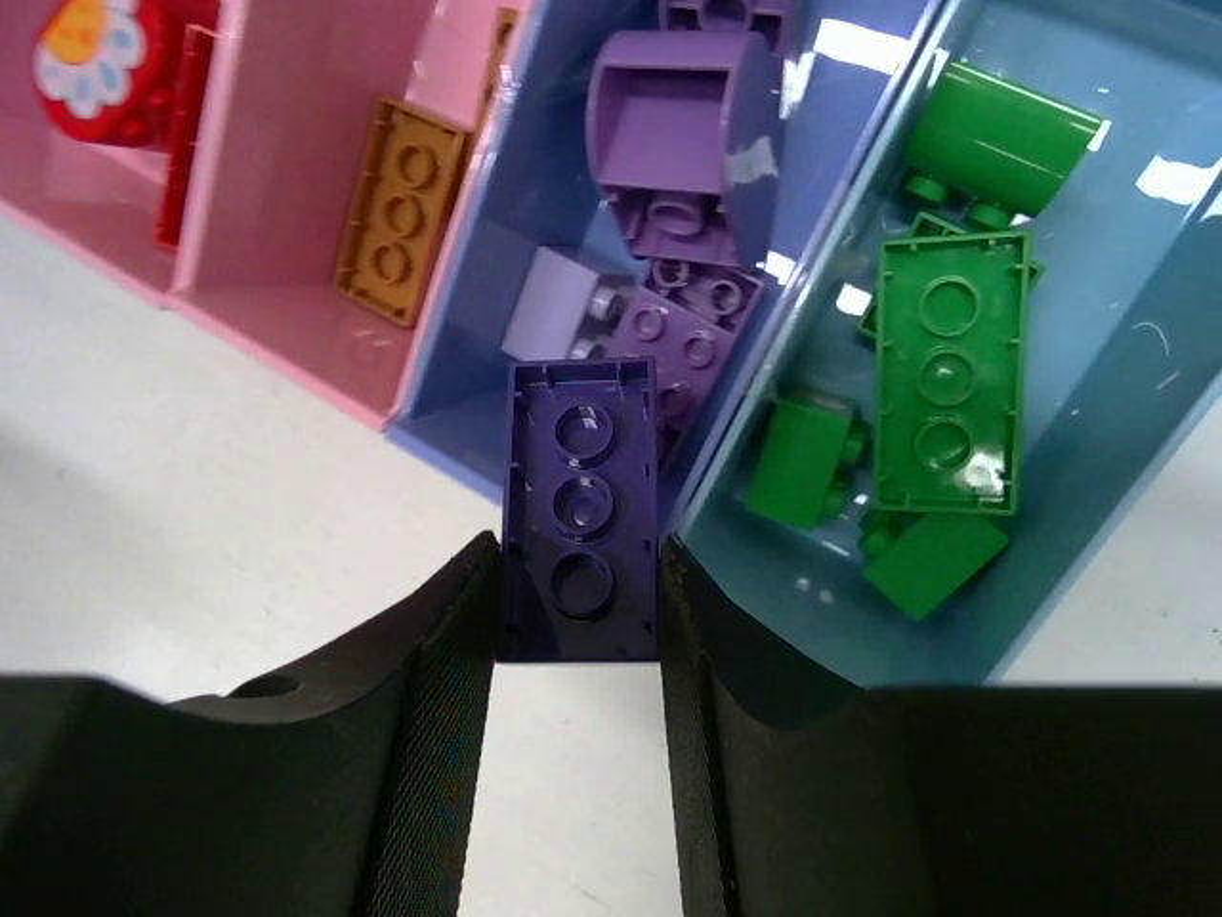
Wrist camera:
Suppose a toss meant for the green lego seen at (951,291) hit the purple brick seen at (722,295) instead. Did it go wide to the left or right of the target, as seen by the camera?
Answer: Left
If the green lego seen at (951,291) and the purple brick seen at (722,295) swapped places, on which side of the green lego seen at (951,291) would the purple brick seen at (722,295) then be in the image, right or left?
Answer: Right
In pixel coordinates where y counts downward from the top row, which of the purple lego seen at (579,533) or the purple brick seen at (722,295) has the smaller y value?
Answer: The purple brick
